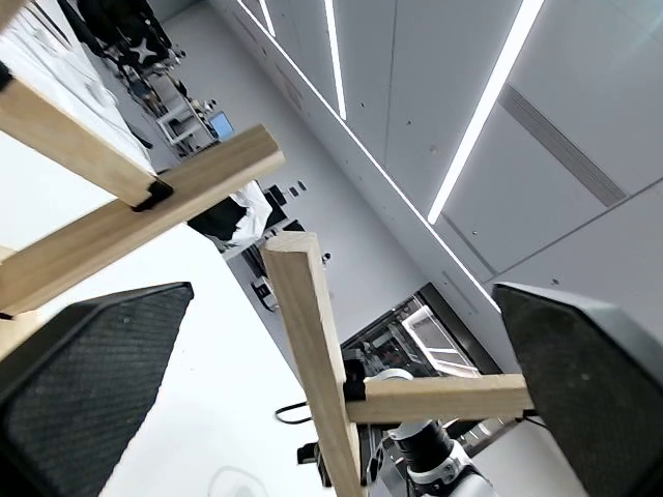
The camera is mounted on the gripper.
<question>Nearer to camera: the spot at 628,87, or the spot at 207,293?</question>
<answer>spot at 207,293</answer>
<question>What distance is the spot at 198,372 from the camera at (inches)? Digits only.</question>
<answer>16.1</answer>
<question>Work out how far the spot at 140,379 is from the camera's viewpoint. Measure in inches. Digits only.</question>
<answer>2.8</answer>
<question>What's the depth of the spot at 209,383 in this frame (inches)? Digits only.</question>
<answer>16.3</answer>
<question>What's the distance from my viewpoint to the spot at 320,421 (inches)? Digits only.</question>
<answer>9.2</answer>
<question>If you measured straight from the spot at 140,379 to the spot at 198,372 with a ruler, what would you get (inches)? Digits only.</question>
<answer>14.9</answer>
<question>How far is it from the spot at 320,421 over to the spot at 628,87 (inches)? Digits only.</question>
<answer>95.1</answer>
